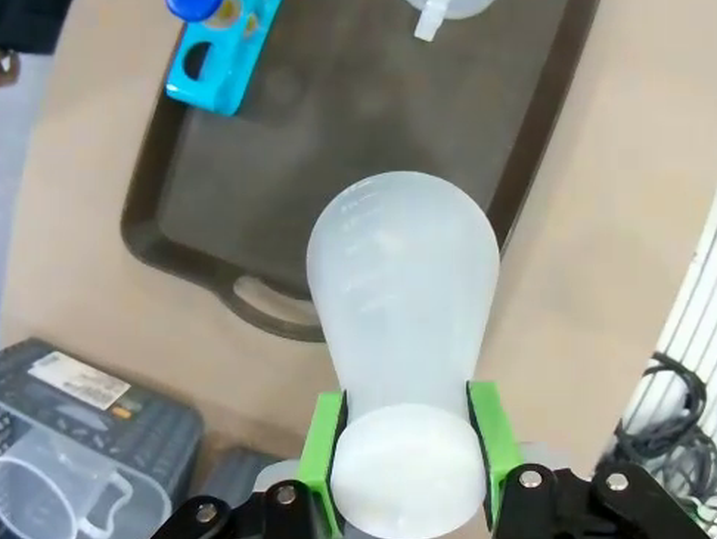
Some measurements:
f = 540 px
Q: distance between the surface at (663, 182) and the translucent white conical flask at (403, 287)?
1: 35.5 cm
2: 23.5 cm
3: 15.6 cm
1: 35.5 cm
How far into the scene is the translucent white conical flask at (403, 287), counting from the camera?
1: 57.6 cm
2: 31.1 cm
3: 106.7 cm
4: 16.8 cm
4: 16.8 cm
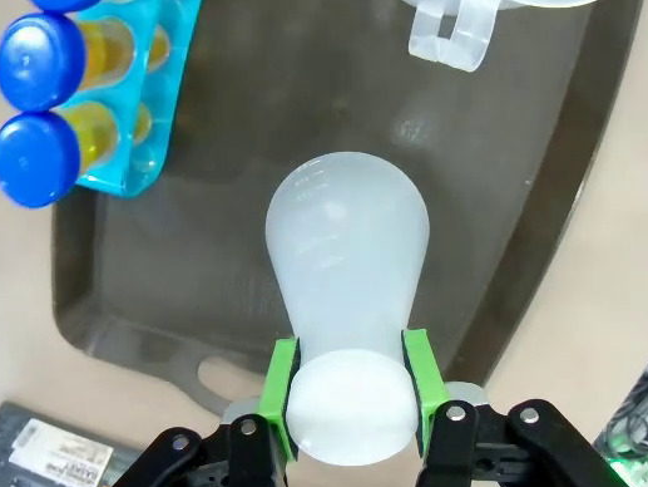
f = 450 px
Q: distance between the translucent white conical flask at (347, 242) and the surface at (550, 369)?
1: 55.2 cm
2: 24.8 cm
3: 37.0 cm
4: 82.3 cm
2: 24.8 cm
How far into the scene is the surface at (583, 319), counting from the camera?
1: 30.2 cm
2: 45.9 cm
1: 30.2 cm
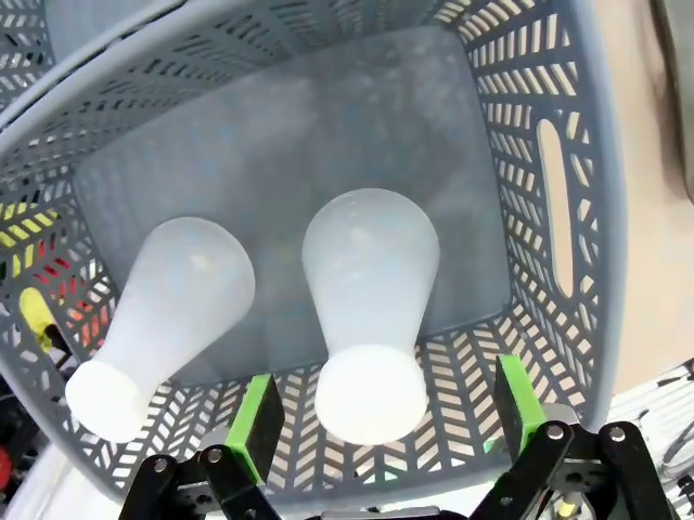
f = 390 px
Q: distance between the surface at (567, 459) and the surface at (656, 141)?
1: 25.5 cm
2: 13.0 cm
1: 25.5 cm
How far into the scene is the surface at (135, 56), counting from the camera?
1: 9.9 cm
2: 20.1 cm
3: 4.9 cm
1: 9.9 cm
